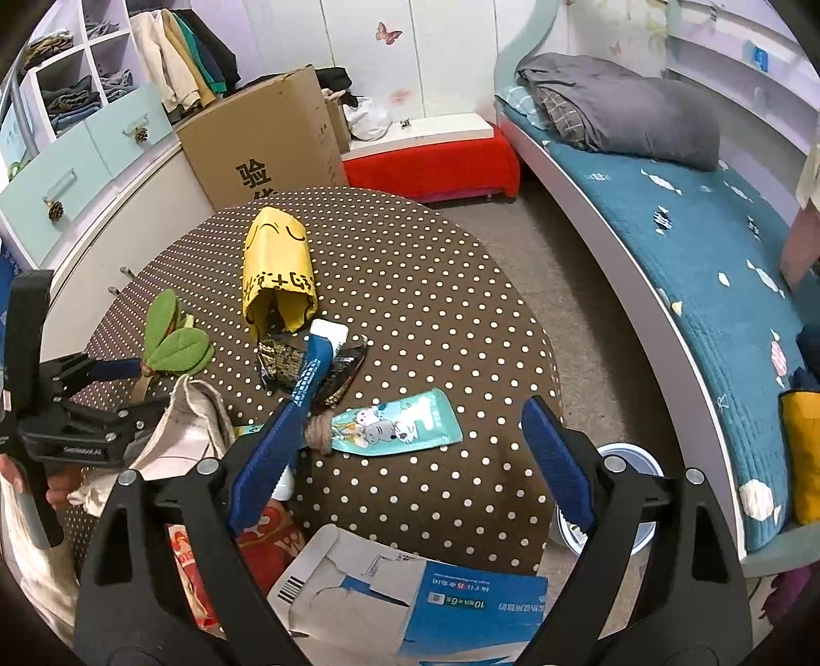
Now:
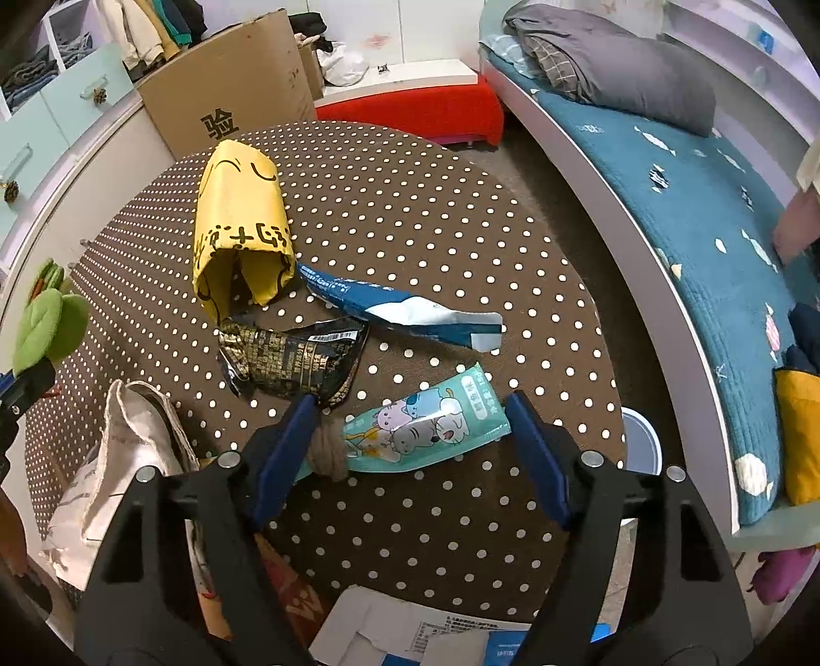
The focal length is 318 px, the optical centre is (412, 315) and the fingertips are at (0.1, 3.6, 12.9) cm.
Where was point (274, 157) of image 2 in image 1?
[304, 217]
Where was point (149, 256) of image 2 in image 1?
[199, 290]
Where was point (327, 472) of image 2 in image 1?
[317, 447]
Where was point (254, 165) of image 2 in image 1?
[289, 228]
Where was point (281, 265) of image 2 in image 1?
[306, 303]
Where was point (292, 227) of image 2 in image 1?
[316, 276]
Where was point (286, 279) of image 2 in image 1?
[310, 313]
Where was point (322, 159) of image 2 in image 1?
[341, 221]
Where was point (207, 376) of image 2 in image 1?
[246, 381]
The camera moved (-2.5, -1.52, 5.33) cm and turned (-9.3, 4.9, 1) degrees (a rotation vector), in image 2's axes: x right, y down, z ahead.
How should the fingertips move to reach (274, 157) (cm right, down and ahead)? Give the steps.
In image 1: (304, 217)
Lens distortion: too large to triangulate
Estimated depth ≈ 22.9 cm
Right of the camera ≈ -11.8 cm
Down from the camera ≈ -13.6 cm
Offset = (right, down, depth) - fingertips = (-11.8, -13.6, 22.9) - (0.1, 3.6, 12.9) = (-11.9, -17.2, 10.0) cm
If I closed now, would that point be between the fingertips? no
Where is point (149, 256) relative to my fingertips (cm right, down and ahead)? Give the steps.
In image 1: (199, 290)
Lens distortion: too large to triangulate
Estimated depth ≈ 19.3 cm
Right of the camera ≈ -21.9 cm
Down from the camera ≈ -4.9 cm
Offset = (right, down, depth) - fingertips = (-21.9, -4.9, 19.3) - (0.1, 3.6, 12.9) = (-22.0, -8.5, 6.4) cm
If I closed now, would that point be between the fingertips? no
